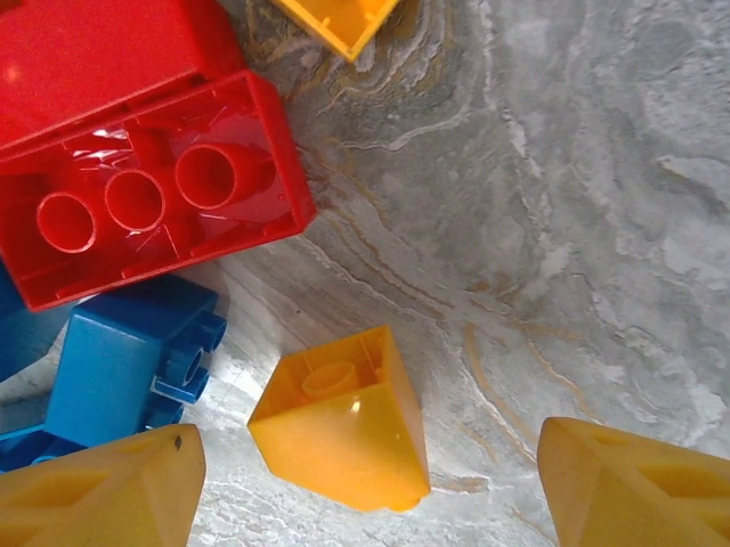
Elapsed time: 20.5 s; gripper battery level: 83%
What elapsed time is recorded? The recorded elapsed time is 20.5 s.
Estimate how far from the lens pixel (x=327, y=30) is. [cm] 7.8 centimeters
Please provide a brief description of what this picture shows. The picture shows red, blue and yellow-orange plastic building blocks lying on a grey marbled surface, with two yellow gripper fingers visible at the lower edge.
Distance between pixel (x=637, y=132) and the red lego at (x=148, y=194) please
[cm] 11.1 centimeters
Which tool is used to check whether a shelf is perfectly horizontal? A spirit level.
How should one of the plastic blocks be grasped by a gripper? Gently, by two opposite flat sides.
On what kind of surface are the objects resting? On a grey, marbled surface.
